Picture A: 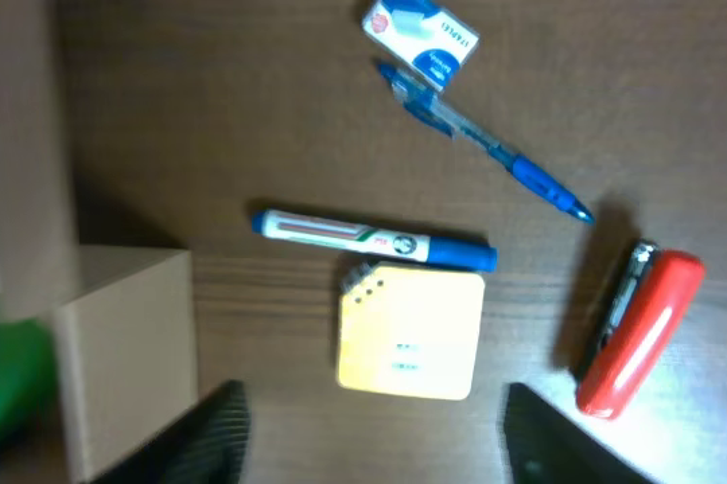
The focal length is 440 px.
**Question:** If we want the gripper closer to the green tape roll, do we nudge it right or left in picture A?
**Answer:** left

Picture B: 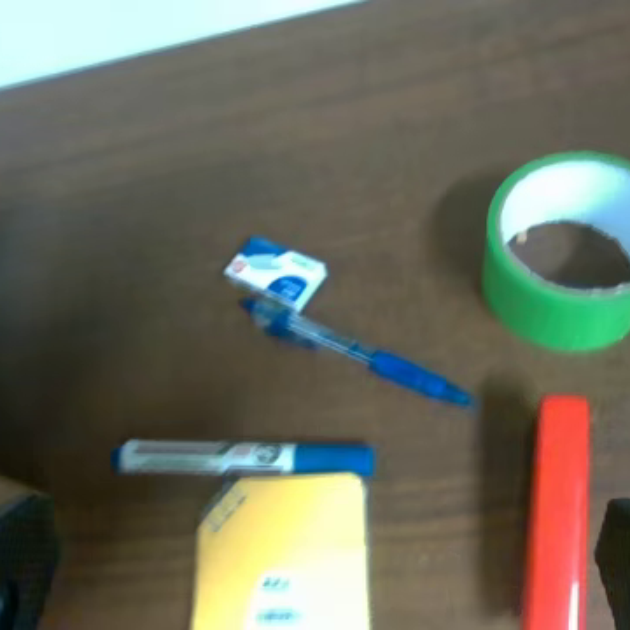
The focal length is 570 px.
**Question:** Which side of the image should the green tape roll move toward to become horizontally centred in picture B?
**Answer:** left

